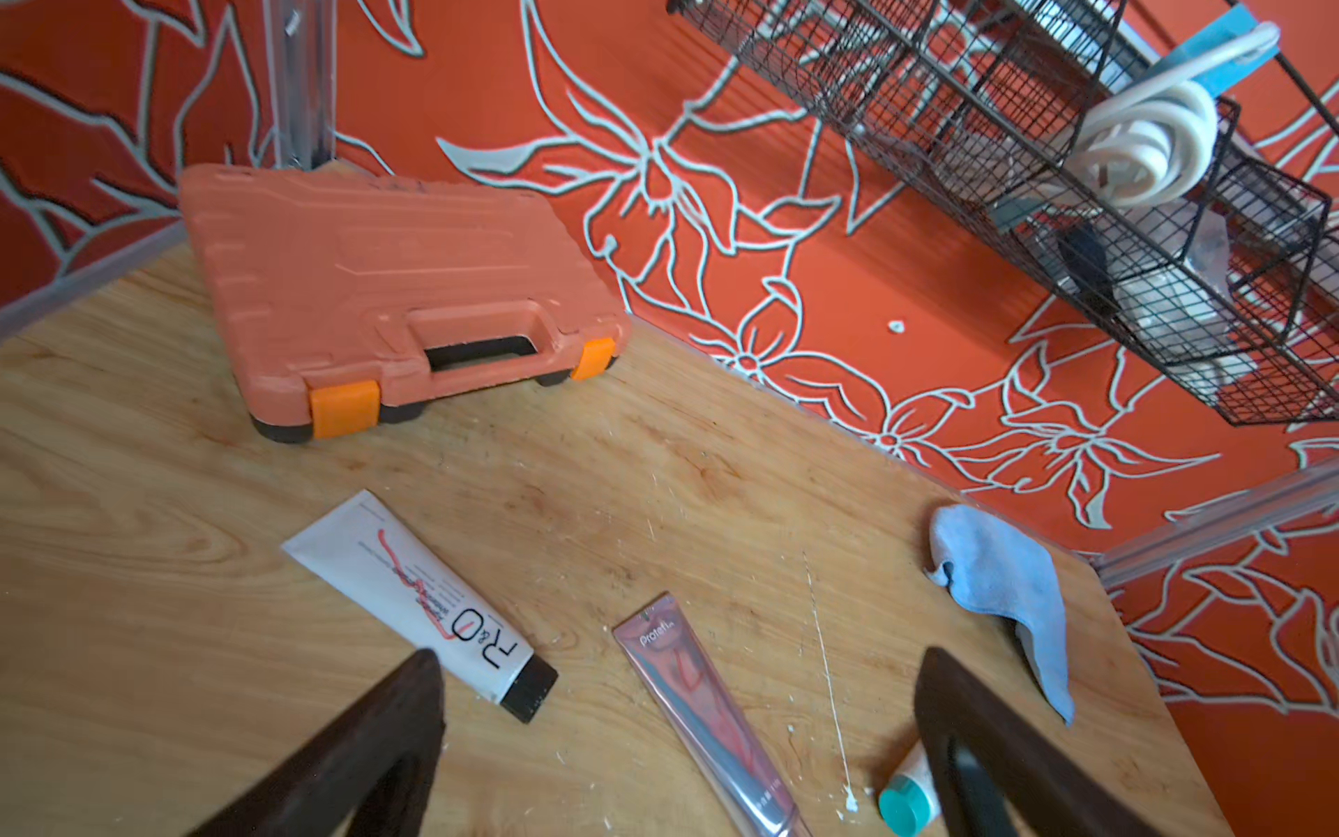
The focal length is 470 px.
[INFO] camera-to-black-capped tube distance: 25.7 cm
[INFO] est. length of the black-capped tube: 16.0 cm
